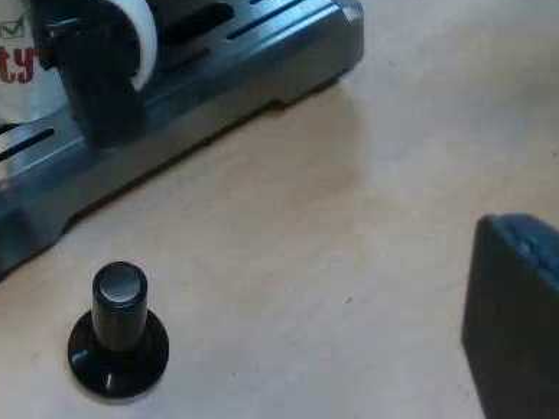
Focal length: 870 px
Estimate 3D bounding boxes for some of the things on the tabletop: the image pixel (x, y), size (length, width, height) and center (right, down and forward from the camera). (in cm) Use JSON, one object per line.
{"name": "black coffee tamper", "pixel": [119, 350], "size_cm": [4.8, 3.6, 6.8], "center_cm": [-7.6, 5.7, 41.6]}

